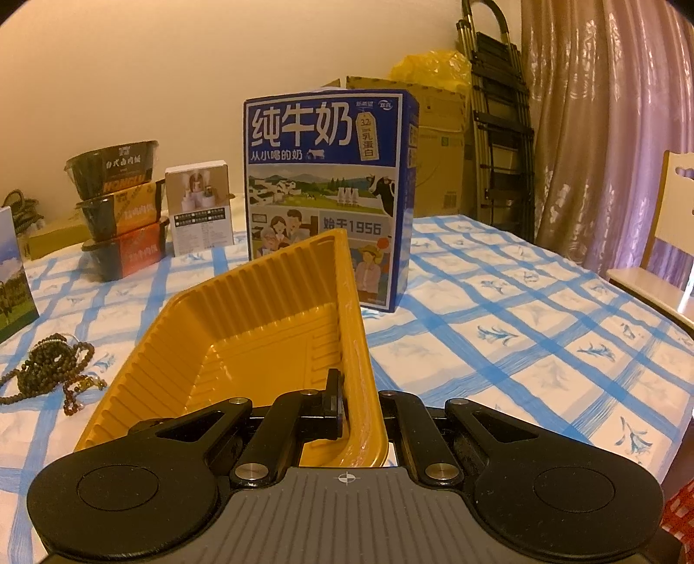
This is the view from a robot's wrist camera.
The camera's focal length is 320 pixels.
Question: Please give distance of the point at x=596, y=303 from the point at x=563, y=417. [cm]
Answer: 33.0 centimetres

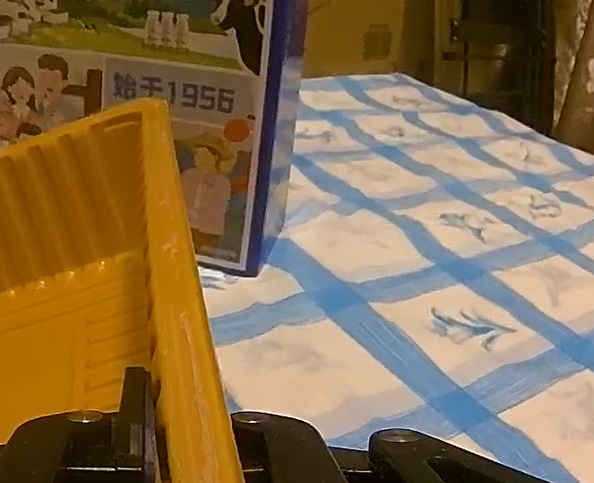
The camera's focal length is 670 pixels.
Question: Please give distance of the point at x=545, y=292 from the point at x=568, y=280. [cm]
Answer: 3.4 centimetres

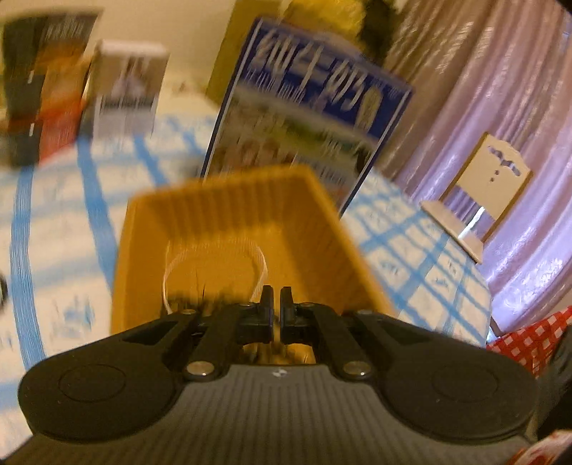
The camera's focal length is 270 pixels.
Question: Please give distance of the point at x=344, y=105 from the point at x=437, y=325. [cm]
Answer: 37.7 centimetres

